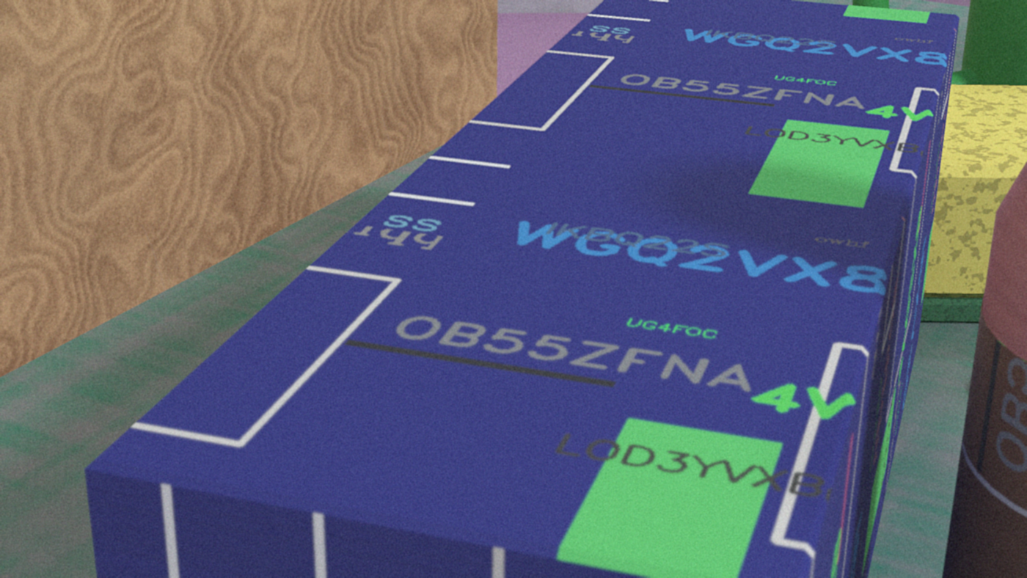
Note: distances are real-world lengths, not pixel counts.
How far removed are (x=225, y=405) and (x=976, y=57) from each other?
1.089ft

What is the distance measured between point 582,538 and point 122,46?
1.410 ft

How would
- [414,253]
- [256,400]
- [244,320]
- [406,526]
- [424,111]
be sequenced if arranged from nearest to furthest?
[406,526]
[256,400]
[414,253]
[244,320]
[424,111]

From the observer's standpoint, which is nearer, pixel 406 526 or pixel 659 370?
pixel 406 526

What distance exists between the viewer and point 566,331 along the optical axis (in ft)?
0.621

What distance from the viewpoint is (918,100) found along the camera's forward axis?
0.273 meters

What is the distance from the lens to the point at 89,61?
0.530 m

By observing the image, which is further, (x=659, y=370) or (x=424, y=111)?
(x=424, y=111)

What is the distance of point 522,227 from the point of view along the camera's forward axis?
21.9 cm

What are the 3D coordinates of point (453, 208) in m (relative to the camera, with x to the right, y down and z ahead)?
(-0.008, -0.011, 0.225)

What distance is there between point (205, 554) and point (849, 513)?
0.079 meters

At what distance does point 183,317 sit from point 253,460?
0.210 meters

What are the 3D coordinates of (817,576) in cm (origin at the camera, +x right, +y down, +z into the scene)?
(3.0, 2.8, 15.7)

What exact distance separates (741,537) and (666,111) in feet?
0.420

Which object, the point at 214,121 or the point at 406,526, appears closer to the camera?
the point at 406,526

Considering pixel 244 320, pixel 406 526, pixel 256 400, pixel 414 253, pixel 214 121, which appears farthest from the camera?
pixel 214 121

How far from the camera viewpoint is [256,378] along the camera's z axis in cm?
17.8

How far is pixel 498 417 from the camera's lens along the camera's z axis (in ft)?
0.558

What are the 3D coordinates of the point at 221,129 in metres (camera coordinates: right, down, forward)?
(-0.109, -0.059, 0.598)

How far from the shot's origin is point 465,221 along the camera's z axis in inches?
8.69

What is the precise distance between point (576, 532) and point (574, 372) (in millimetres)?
32

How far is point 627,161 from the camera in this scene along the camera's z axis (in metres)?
0.244

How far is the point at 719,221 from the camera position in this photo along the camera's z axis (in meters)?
0.222
